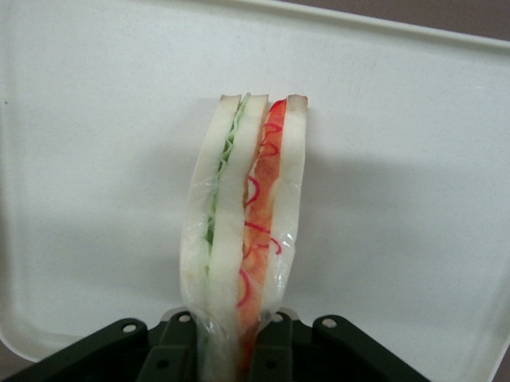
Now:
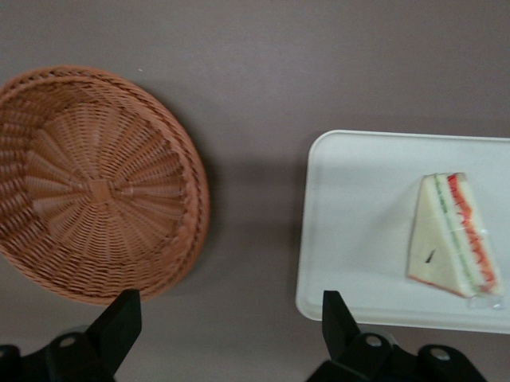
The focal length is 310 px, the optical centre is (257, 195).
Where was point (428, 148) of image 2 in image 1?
[233, 39]
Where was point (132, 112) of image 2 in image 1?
out of view
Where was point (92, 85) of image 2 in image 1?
out of view
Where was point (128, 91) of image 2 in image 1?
out of view
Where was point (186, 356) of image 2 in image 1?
out of view
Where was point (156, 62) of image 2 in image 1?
out of view
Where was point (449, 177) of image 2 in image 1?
[272, 104]
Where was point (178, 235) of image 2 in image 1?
out of view
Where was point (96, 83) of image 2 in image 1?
out of view
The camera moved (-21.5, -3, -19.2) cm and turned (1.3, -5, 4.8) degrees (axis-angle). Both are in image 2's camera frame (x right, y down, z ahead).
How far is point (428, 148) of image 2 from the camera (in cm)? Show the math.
In image 1: (233, 39)
Lens distortion: small
With the camera's turn undone = (233, 39) rotated by (-1.3, 5, -4.8) degrees = (248, 50)
Parallax in x = 248 − 428 = -180 px
Pixels from centre = 248 − 257 = -9 px
Depth = (focal length × move right − pixels from centre × move ahead) ÷ parallax = (310 × (-21.5) − (-9) × (-19.2)) ÷ (-180) = (-6665 − 172.8) ÷ (-180) = -6837.8 ÷ (-180) = 38.0 cm
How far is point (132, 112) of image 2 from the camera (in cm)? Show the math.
In image 1: out of view, so can't triangulate
Depth ≈ 37.3 cm
